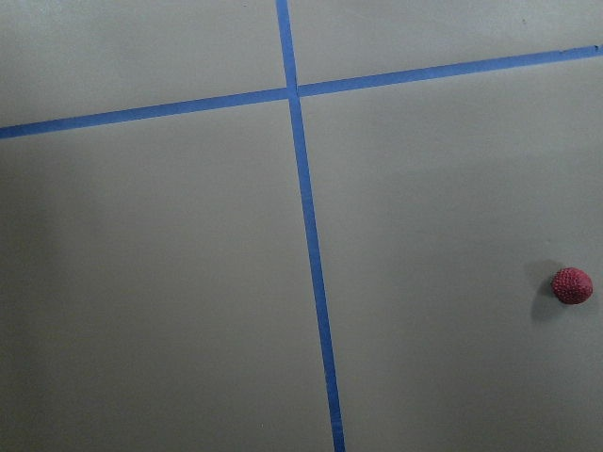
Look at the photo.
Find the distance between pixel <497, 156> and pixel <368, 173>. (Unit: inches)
around 4.4 in
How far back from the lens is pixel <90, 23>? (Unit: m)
around 0.383 m
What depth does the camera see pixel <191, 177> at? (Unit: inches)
around 15.3 in
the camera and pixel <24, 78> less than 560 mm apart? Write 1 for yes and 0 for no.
1
